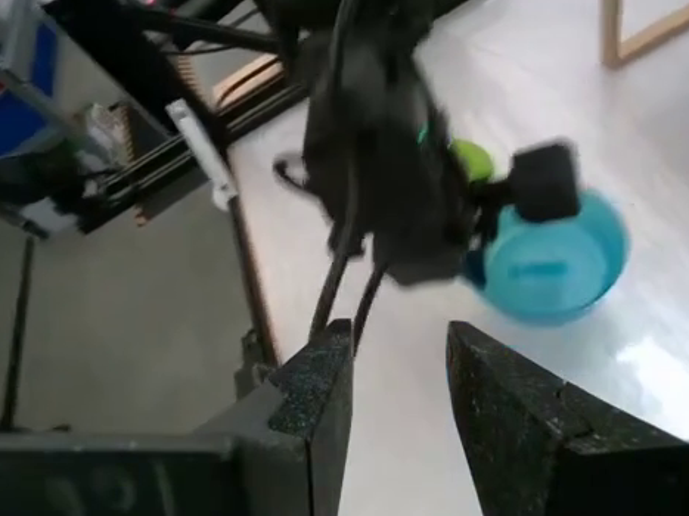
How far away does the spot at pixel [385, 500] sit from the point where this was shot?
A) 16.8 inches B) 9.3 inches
A

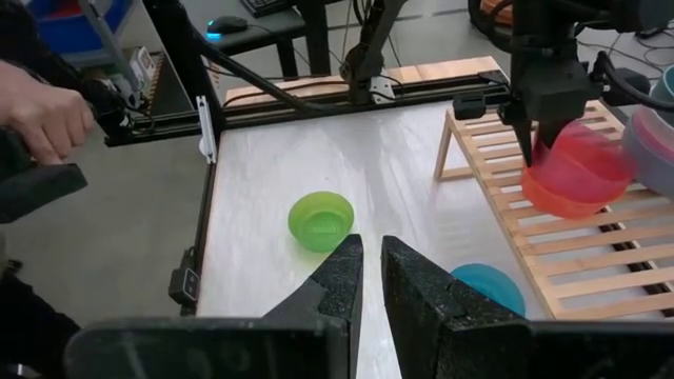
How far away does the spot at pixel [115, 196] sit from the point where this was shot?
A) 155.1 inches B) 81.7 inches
B

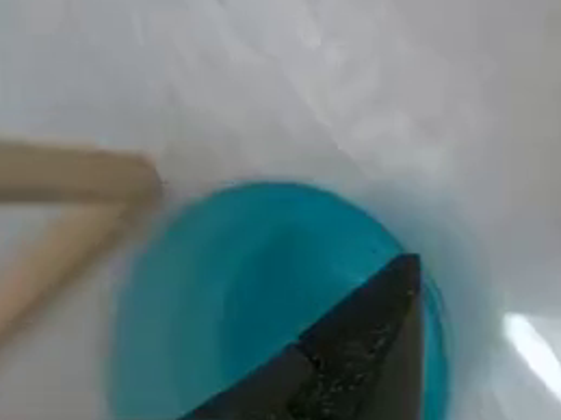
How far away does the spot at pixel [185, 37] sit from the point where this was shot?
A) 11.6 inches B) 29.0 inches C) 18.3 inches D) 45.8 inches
A

